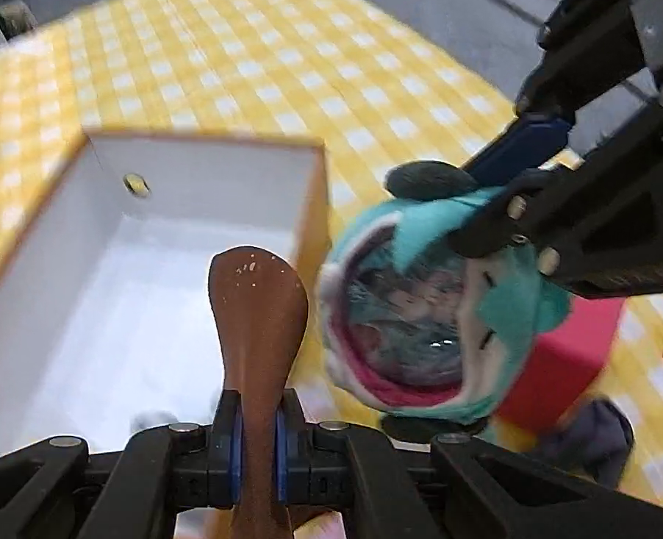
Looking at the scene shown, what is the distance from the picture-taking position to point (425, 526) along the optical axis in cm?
6.7

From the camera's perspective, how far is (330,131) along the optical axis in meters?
0.568

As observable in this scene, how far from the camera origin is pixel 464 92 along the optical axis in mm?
612

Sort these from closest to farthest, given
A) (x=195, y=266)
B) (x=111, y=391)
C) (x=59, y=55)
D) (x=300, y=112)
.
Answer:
(x=111, y=391), (x=195, y=266), (x=300, y=112), (x=59, y=55)

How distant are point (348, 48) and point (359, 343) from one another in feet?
1.801

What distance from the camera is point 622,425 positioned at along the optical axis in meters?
0.350

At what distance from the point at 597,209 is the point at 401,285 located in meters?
0.090

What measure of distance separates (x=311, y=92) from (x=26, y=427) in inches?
18.26

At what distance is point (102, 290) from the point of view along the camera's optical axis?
45.0 centimetres

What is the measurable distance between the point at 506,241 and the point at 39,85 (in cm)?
71.0

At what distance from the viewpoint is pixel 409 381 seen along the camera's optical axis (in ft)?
0.730

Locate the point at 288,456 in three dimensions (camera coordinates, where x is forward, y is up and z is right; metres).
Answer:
(0.098, -0.035, -0.007)

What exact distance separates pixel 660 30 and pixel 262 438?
142 mm

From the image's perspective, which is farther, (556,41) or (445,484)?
(556,41)

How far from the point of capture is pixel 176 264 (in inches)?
18.28

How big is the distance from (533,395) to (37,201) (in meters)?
0.374

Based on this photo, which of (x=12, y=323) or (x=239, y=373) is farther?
(x=12, y=323)

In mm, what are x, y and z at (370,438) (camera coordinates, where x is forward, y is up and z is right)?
(98, -31, 8)

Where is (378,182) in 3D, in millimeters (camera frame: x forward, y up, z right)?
(522, 83, 46)

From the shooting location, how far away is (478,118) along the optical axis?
0.581 metres

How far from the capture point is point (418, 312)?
8.17 inches

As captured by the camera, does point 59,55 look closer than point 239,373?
No

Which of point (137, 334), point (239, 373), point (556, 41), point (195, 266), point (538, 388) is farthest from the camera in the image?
point (195, 266)
